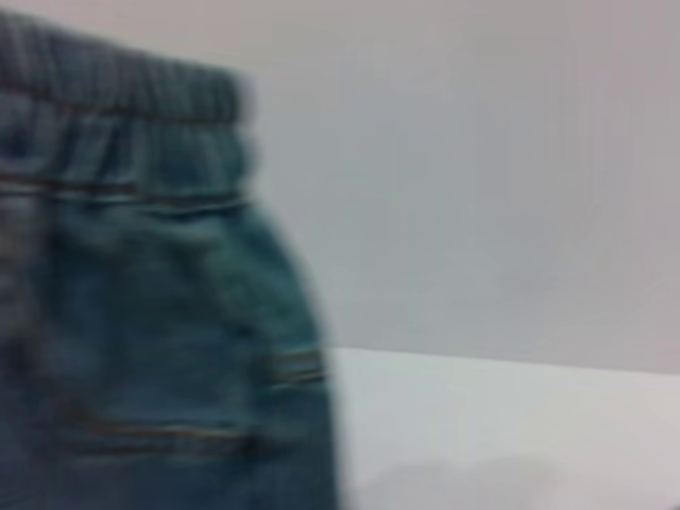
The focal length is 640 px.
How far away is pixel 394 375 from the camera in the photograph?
452 mm

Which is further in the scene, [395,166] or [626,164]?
[395,166]

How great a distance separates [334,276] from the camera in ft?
1.558

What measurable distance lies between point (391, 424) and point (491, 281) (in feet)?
0.361

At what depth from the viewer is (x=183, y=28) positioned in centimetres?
42.8

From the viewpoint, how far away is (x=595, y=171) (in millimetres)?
345

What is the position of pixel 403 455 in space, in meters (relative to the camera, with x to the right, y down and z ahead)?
(0.031, 0.113, 0.369)

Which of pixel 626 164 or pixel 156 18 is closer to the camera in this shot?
pixel 626 164

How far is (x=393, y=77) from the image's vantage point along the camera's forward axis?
37.5cm

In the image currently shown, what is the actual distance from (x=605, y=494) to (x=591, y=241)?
0.136m

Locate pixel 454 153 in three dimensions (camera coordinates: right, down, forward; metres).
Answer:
(0.062, -0.061, 0.380)

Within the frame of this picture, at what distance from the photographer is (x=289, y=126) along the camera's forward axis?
1.404ft

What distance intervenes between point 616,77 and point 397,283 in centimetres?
19.4

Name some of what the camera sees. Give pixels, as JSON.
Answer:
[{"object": "waist", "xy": [117, 90]}]

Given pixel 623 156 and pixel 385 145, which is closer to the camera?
pixel 623 156

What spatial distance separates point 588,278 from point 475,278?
0.227 ft

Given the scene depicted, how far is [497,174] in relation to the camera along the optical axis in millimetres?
373

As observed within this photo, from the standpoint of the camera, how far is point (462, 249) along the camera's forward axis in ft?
1.343
